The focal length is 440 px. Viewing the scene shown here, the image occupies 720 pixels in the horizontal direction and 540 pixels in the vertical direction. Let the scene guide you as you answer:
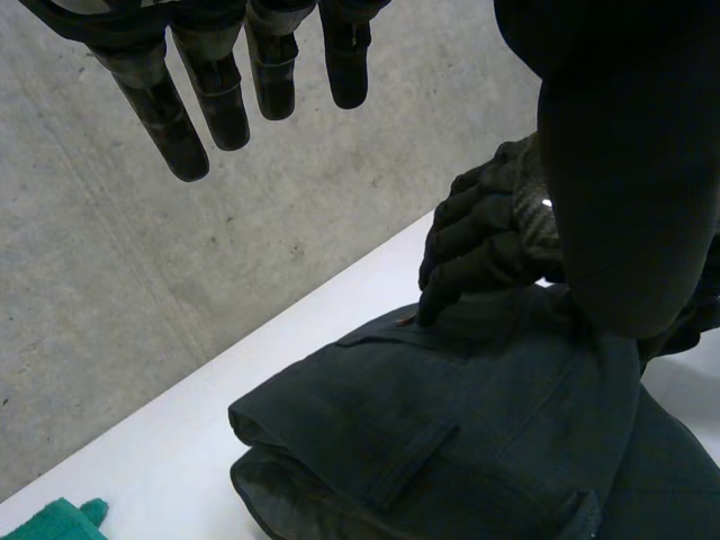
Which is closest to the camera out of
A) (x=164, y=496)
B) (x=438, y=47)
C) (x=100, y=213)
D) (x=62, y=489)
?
(x=164, y=496)

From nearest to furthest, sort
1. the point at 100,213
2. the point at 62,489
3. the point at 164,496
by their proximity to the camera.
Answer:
the point at 164,496
the point at 62,489
the point at 100,213

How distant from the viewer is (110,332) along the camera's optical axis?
574mm

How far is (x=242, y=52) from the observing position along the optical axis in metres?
0.659

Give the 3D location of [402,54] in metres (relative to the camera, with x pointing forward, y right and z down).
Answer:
(0.840, 0.078, -0.420)

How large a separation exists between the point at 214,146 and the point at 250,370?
0.327 metres

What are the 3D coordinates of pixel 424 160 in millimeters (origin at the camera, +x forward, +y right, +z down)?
(884, 127, -227)

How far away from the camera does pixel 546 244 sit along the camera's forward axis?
183 mm

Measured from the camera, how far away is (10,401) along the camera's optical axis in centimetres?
51.5

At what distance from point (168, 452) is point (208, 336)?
0.722 feet

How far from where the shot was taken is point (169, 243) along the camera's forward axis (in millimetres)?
611

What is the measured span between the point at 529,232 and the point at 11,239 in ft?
1.896

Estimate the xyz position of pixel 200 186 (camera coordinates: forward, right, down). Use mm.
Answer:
(634, -231, -126)

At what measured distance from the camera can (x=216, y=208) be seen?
0.648 meters

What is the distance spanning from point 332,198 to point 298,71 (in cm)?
21.2

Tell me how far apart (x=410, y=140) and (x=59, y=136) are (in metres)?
0.575

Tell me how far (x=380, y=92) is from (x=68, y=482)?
74.9 centimetres

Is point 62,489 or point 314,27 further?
point 314,27

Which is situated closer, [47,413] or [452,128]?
[47,413]

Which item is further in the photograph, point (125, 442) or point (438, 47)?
point (438, 47)

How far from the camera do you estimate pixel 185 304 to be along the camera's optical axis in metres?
0.627

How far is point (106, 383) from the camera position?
572mm

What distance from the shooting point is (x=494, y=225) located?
0.672 feet
